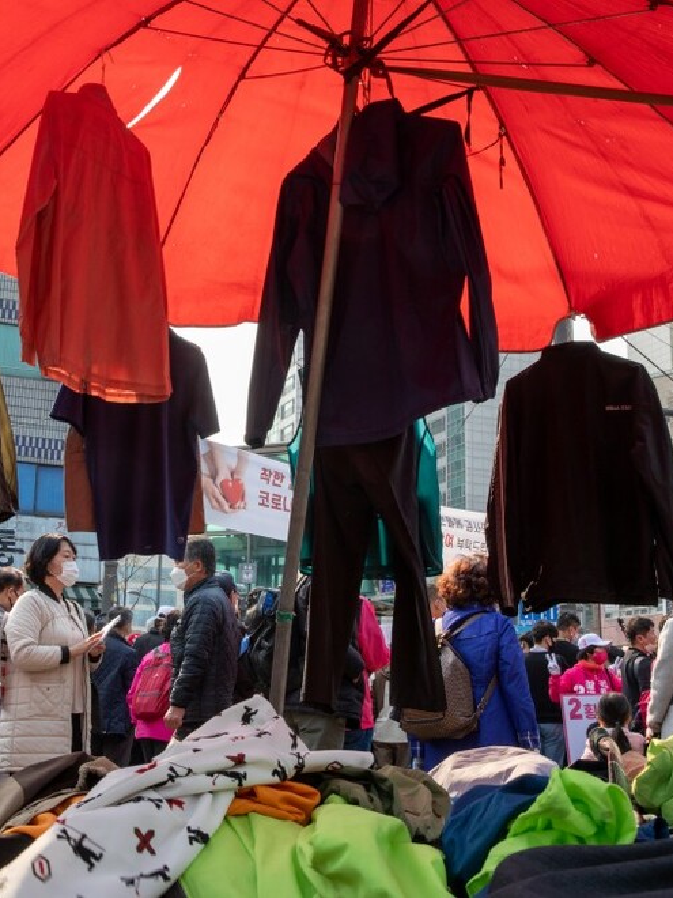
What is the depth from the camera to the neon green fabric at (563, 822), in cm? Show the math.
Edges: (468, 882), (638, 825)
Actual span across the line of sight ≈ 38.9 cm
Span in the image = √((638 - 468)² + (882 - 825)²) = 179 px
Focal length ≈ 1090 px
Distance from the camera = focal length × actual span / span in the image = 1090 × 38.9 / 179 = 236.9 cm
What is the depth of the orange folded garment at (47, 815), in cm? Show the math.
Edges: (4, 834), (83, 794)
Actual span across the line of sight ≈ 19.6 cm
Span in the image = √((83 - 4)² + (834 - 794)²) = 89 px
Distance from the camera = focal length × actual span / span in the image = 1090 × 19.6 / 89 = 240.0 cm
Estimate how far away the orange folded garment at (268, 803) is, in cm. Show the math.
Edges: (234, 795), (318, 805)
Actual span across the line of sight ≈ 18.9 cm
Span in the image = √((318 - 234)² + (805 - 795)²) = 85 px
Distance from the camera = focal length × actual span / span in the image = 1090 × 18.9 / 85 = 242.4 cm
